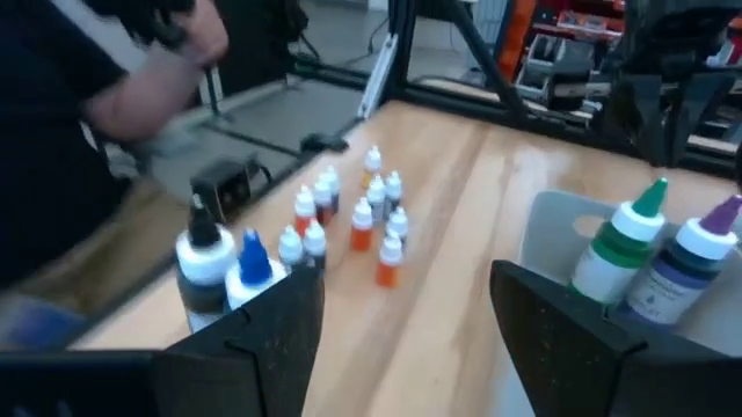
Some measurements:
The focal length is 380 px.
Input: Cropping away the half of the image with the blue-tipped bottle located at (256, 272), which half would be kept, left or right?
Output: Right
Input: In photo terms, if a rope tied to the black-tipped bottle located at (204, 243) is pulled rightwards, does the black-tipped bottle located at (204, 243) move toward the centre or away from the centre?
Output: Toward the centre
